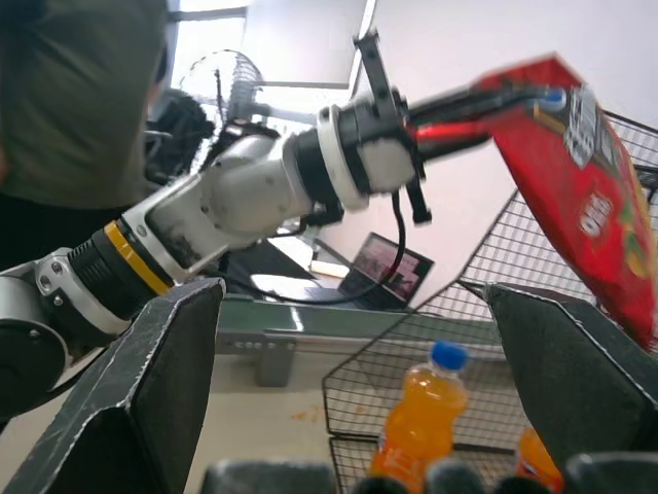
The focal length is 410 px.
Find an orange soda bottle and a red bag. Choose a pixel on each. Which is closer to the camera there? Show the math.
Orange soda bottle: at (416, 437), depth ≈ 34.2 cm
Red bag: at (570, 148), depth ≈ 21.5 cm
Depths: 21.5 < 34.2
Closer: red bag
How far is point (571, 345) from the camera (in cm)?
7.2
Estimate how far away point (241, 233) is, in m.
0.264
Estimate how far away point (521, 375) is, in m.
0.089
